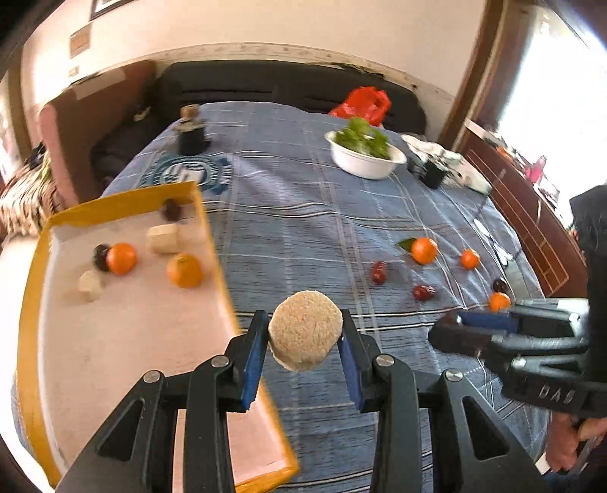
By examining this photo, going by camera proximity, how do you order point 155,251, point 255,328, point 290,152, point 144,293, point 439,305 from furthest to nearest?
point 290,152, point 439,305, point 155,251, point 144,293, point 255,328

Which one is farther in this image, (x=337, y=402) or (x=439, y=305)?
(x=439, y=305)

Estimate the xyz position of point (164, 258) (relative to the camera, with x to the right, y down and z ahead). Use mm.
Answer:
(-151, 4, 222)

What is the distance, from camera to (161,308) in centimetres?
18.8

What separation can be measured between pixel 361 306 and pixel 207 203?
0.773 ft

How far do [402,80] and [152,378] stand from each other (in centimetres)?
197.3

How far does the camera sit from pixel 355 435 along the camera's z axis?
15.0 centimetres

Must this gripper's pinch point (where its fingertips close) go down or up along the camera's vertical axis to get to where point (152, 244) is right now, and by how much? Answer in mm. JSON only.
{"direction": "up", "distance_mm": 46}

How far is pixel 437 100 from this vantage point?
4.086 ft

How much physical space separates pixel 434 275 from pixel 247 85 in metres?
1.48

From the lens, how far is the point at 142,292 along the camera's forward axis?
192mm

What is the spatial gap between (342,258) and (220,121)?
448 mm

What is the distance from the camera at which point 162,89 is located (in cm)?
103.6

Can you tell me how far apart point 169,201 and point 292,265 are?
170mm

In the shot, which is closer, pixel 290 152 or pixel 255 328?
pixel 255 328

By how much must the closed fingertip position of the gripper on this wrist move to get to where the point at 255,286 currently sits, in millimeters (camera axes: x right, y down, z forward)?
(-47, -3, 101)

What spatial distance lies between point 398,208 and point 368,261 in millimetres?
142

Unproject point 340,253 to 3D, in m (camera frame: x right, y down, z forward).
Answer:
(0.046, -0.002, 0.280)

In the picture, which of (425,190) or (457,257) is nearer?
(457,257)

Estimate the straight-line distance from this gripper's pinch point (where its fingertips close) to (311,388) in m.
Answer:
0.09

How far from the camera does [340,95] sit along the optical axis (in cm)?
122.8

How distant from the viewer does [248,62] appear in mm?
1071

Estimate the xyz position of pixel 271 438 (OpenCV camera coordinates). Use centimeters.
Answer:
(-2.4, 14.4, 13.9)

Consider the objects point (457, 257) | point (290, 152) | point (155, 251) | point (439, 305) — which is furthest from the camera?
point (290, 152)

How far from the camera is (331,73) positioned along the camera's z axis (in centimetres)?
115.1

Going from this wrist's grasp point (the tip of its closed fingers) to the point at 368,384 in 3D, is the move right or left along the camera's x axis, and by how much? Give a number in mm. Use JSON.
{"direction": "right", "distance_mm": 24}

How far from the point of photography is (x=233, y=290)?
0.22 m
